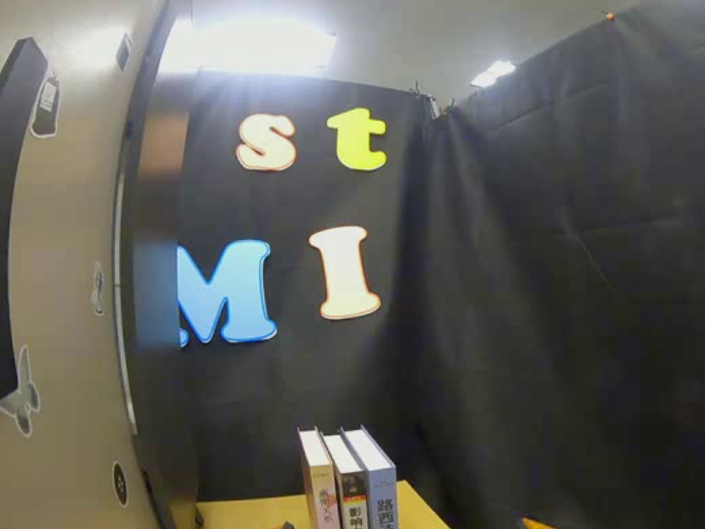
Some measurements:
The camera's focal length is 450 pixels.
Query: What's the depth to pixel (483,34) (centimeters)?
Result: 230.0 centimeters
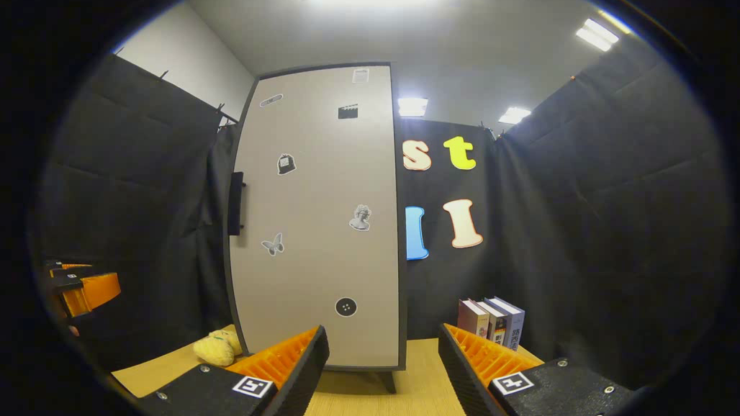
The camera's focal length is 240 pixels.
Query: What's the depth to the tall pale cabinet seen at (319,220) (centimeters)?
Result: 44.0 centimeters
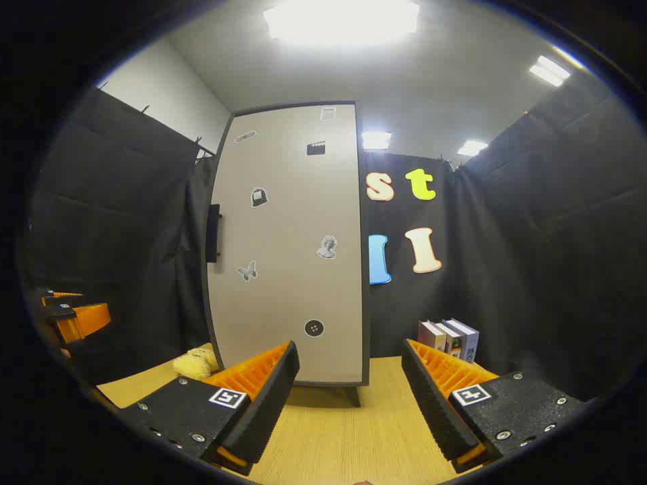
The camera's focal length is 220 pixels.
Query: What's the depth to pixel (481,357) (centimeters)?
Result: 62.4 centimeters
